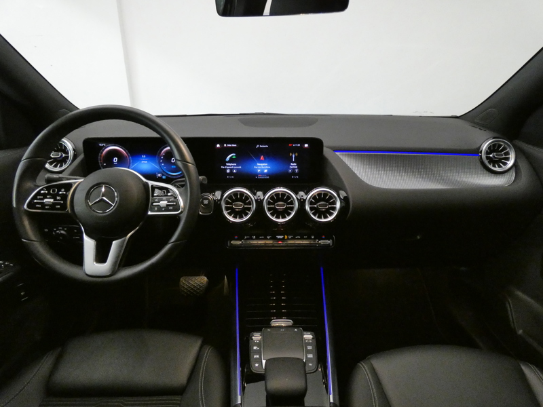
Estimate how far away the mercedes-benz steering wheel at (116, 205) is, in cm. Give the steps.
Endpoints: (12, 193), (199, 193)
Physical span ~ 39.4 cm
Span in the image = 199 - 12 = 187 px
Focal length ~ 310 px
Depth = focal length * physical span / span in the image = 310 * 39.4 / 187 = 65.3 cm
